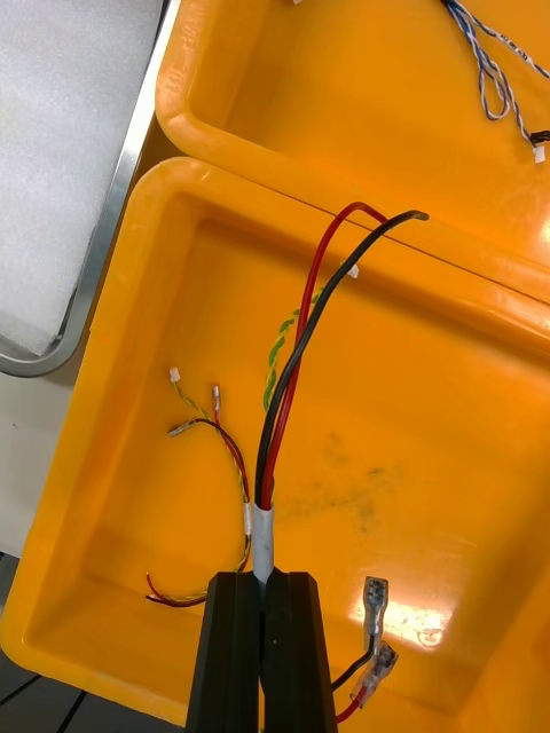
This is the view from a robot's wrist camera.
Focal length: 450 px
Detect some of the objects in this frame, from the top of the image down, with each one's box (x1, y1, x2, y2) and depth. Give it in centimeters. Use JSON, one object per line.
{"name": "orange plastic tray", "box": [157, 0, 550, 302], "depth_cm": 25.1}
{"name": "metal tray", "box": [0, 0, 180, 377], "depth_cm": 26.1}
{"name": "blue and white cable", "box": [442, 0, 550, 160], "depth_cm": 24.1}
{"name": "orange plastic tray", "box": [2, 159, 550, 733], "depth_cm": 29.3}

